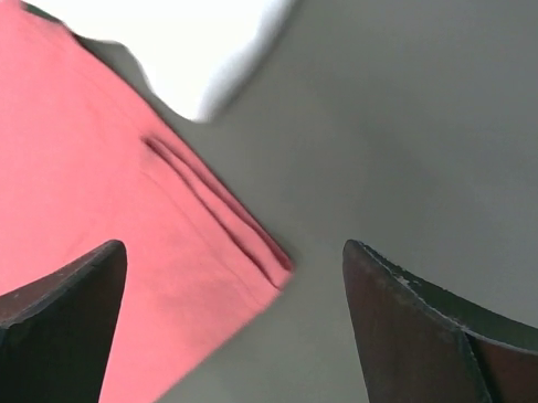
Would the hand remain short of the pink cloth @ x=29, y=158 following a 22 centimeters forward move along its axis?
No.

Side of the pink cloth @ x=29, y=158 with respect to the end effector: left or right?
Left.

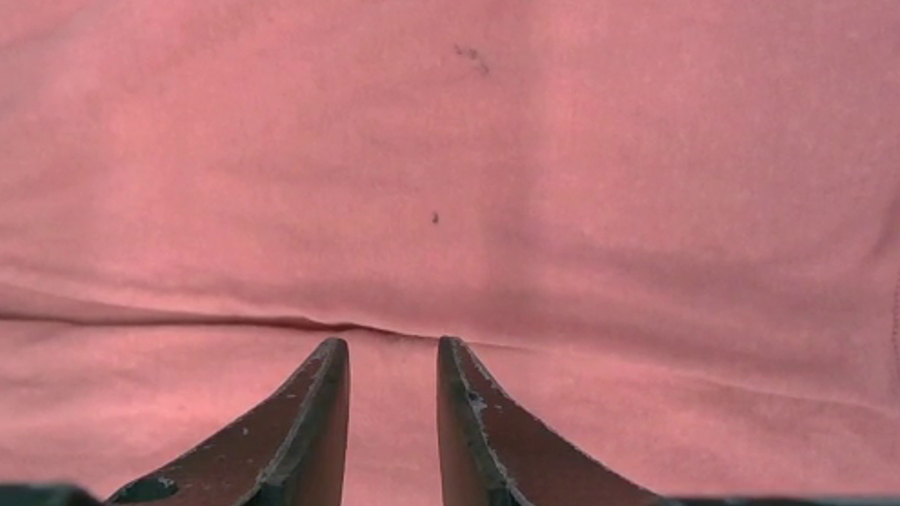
Would the hand remain short of the pink cloth @ x=653, y=146 following a 10 centimeters forward move along its axis?
No.

Side of the pink cloth @ x=653, y=146 with respect to the end effector: left or right?
Right.

